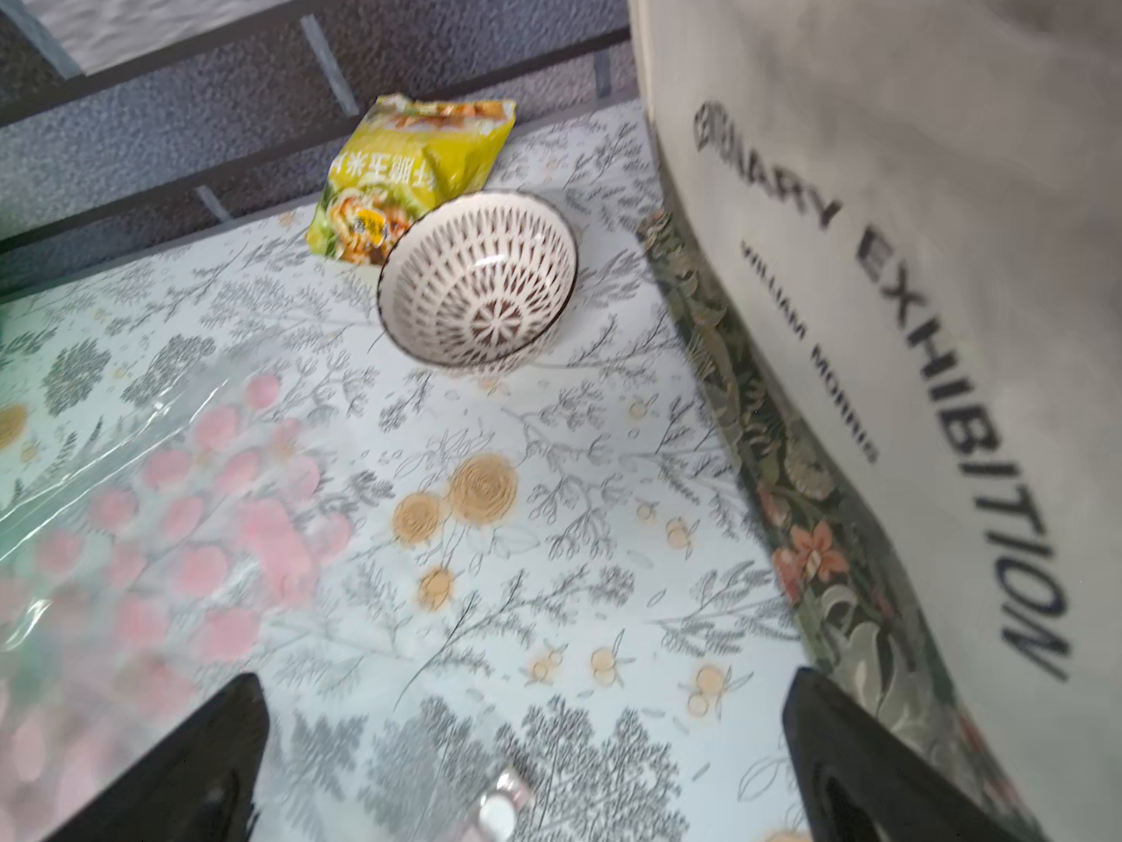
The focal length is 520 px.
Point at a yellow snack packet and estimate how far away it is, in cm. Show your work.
Location: (404, 166)
Edges: (345, 261), (458, 103)
Size in the image = √((458 − 345)² + (261 − 103)²) = 194 px
Physical size ≈ 13.5 cm
Distance = focal length × physical size / size in the image = 520 × 13.5 / 194 = 36.2 cm
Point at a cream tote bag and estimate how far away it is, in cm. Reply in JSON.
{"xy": [977, 256], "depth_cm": 9.3}
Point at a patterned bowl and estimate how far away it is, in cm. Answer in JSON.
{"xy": [478, 286], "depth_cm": 34.0}
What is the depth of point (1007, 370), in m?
0.097
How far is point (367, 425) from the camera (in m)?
0.334
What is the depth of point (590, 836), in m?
0.220
